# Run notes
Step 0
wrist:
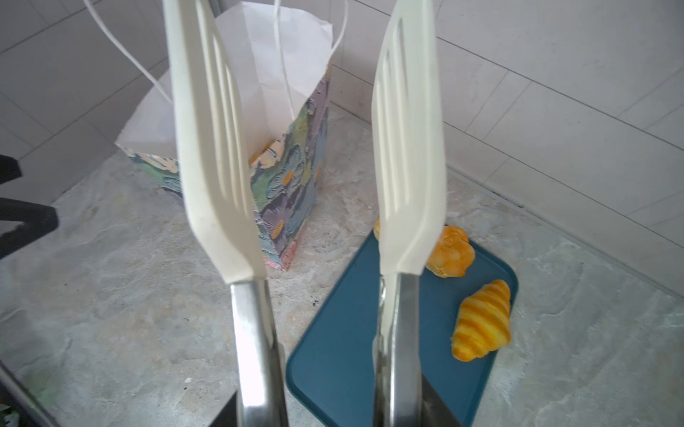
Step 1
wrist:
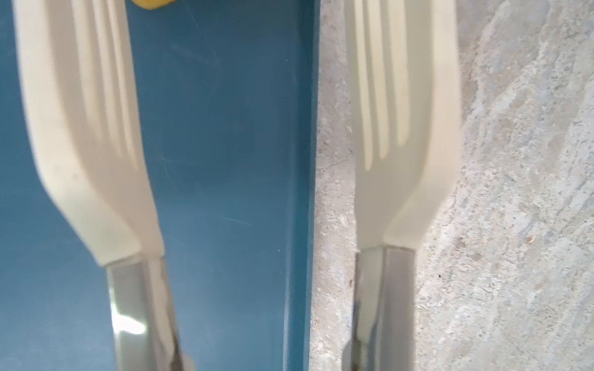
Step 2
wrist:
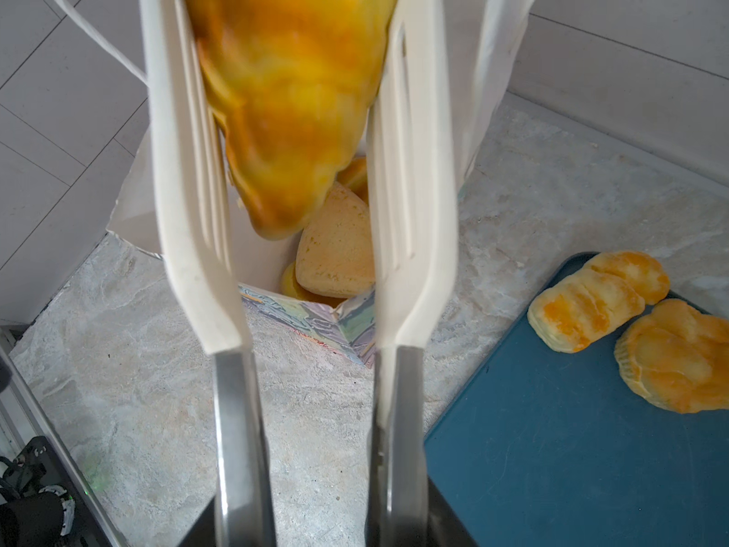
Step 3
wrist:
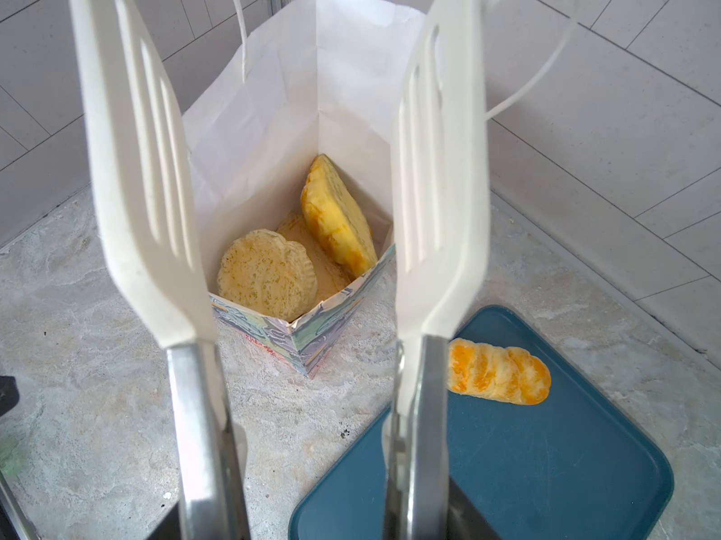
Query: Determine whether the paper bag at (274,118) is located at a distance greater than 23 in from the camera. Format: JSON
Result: {"value": false}
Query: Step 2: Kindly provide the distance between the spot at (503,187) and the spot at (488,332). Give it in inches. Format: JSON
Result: {"value_in": 6.7}
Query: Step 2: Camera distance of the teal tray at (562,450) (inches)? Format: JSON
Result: {"value_in": 12.4}
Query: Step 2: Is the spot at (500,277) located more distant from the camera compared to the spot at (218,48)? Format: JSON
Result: {"value": true}
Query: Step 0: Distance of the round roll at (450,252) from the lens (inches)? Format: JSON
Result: {"value_in": 16.0}
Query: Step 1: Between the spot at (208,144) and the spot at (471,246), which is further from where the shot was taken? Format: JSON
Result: {"value": "spot at (471,246)"}
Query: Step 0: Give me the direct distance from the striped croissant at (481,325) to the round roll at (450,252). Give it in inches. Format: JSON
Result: {"value_in": 4.5}
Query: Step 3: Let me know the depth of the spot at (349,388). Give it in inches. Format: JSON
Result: {"value_in": 15.0}
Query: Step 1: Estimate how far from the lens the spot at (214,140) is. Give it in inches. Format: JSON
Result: {"value_in": 6.4}
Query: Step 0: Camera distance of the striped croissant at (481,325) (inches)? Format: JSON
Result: {"value_in": 14.9}
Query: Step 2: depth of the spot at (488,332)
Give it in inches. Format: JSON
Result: {"value_in": 14.1}
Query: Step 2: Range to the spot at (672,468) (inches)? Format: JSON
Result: {"value_in": 12.1}
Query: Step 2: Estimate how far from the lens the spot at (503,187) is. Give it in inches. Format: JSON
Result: {"value_in": 16.2}
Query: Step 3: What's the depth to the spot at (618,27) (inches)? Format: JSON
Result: {"value_in": 13.2}
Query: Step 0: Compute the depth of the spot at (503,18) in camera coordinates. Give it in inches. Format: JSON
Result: {"value_in": 13.3}
